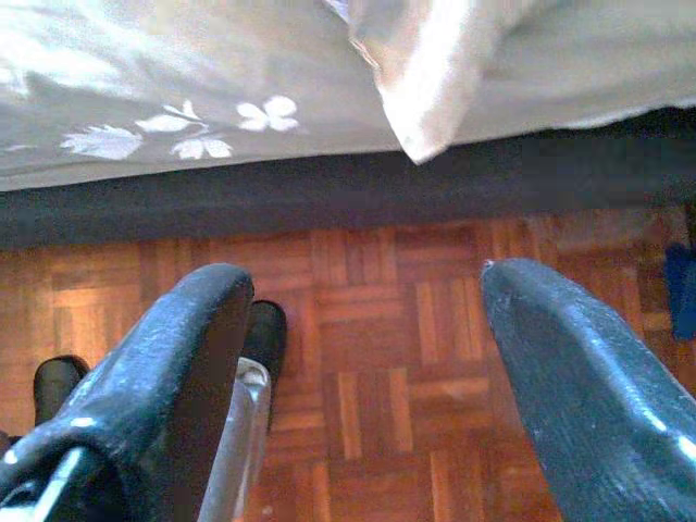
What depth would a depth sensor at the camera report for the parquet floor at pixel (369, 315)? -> 701 mm
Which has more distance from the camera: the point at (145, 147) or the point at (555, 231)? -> The point at (555, 231)
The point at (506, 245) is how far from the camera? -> 717 mm
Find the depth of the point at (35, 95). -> 245 mm
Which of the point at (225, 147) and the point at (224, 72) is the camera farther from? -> The point at (225, 147)
